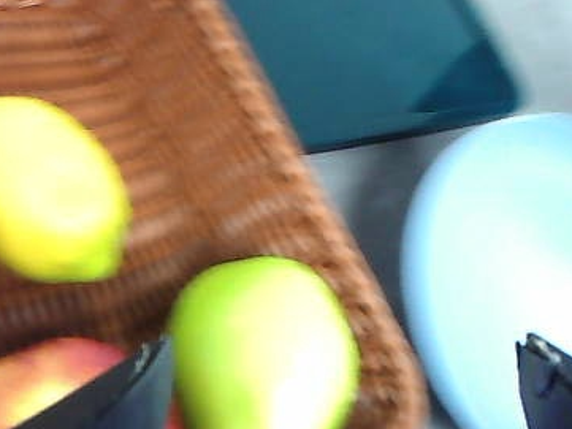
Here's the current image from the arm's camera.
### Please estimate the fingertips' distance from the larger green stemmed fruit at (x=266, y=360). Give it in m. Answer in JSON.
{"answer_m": 0.122}

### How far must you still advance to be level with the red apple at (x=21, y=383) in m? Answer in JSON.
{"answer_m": 0.064}

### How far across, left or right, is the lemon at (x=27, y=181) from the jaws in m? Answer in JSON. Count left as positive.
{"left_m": 0.112}

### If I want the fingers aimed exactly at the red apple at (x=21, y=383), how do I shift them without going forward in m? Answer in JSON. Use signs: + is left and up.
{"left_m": 0.094, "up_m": -0.048}

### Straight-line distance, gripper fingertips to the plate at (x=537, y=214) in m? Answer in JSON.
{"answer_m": 0.384}

